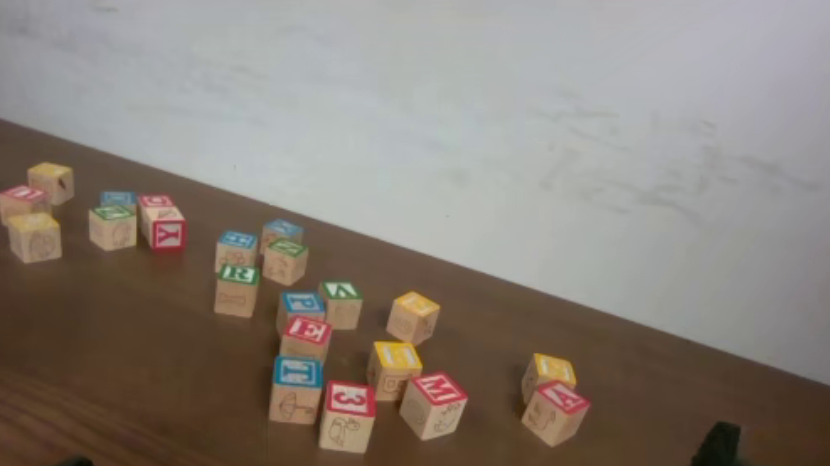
* **the block @ [349, 409] width across:** 0.030 m
